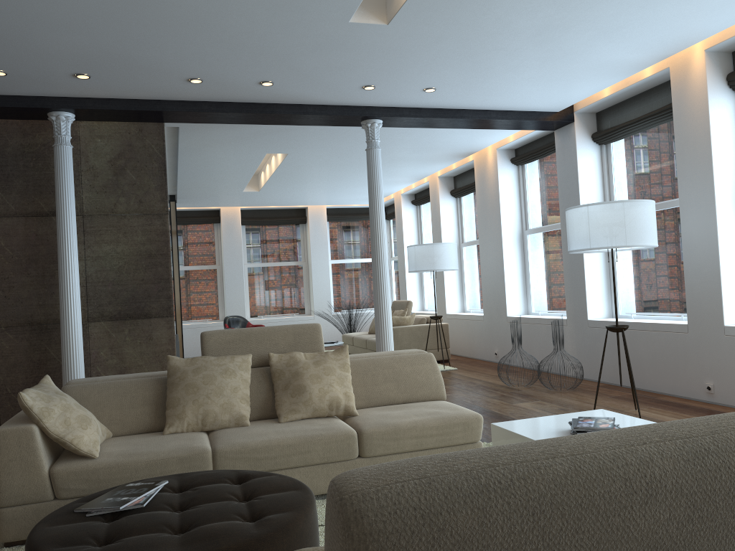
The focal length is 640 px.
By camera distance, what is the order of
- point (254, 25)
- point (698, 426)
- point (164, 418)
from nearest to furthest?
point (698, 426) < point (164, 418) < point (254, 25)

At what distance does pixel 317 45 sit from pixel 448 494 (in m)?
4.55

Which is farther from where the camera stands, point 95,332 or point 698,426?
point 95,332

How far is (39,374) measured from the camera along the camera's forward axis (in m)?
5.84

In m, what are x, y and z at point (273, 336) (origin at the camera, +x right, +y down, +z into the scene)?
(-0.61, 0.39, 4.14)

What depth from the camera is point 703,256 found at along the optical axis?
5.48m

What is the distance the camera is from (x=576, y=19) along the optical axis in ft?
15.0

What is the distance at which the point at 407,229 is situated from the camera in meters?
12.6

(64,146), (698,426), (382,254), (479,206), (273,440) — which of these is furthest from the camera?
(479,206)

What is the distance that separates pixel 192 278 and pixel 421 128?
7.31m

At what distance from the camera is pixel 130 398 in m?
3.74

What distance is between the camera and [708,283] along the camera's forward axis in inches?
215

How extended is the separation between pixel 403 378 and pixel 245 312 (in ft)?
30.5

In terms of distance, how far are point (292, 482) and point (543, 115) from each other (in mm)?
5543

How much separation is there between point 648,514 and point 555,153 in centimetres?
720

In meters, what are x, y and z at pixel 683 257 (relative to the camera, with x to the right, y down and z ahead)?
(2.83, -0.16, 5.69)

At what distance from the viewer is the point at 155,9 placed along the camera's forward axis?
13.2 ft

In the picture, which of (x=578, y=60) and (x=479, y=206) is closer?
(x=578, y=60)

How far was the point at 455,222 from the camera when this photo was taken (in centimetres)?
1084

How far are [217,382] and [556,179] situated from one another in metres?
5.79

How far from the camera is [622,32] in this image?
4.86 m

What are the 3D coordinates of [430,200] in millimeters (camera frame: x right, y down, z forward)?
(1099, -1313, 11142)

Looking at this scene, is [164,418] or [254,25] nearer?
[164,418]
